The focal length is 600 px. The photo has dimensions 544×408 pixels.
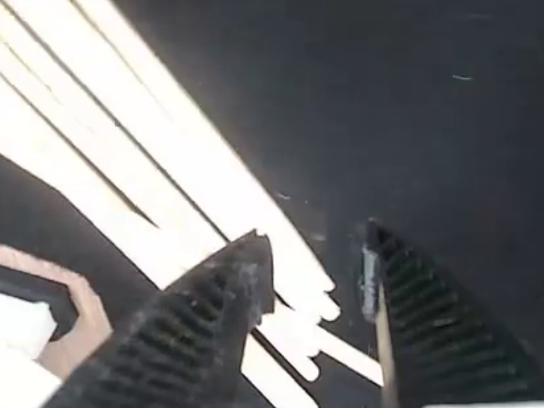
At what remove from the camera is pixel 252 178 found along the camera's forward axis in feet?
0.56

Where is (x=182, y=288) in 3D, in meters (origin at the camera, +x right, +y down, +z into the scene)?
(-0.016, 0.016, 0.115)

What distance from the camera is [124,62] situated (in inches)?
6.09

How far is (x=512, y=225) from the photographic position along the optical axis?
175 millimetres

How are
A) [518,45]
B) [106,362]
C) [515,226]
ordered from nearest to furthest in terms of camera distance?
1. [106,362]
2. [518,45]
3. [515,226]

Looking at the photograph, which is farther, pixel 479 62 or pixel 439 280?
pixel 479 62

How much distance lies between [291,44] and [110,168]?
0.06 meters

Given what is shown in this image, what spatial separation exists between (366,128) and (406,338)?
76mm

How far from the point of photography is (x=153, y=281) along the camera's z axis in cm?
19.0

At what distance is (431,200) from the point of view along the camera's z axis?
0.17 metres

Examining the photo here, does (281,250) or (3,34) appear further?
(281,250)

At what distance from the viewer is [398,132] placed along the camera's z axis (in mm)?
161

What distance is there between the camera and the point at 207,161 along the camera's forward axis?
0.552ft

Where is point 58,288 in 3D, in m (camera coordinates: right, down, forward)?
(-0.064, 0.025, 0.189)

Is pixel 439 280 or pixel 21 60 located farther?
pixel 21 60

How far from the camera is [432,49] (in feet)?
0.49

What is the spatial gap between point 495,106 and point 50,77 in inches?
4.61

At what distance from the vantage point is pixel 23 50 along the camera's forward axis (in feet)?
0.51

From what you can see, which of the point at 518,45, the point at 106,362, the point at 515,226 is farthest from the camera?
the point at 515,226

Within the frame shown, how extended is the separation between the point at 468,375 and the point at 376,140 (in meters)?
0.09

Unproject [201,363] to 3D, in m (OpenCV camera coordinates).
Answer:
(-0.011, 0.025, 0.098)

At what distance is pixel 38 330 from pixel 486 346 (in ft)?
0.46
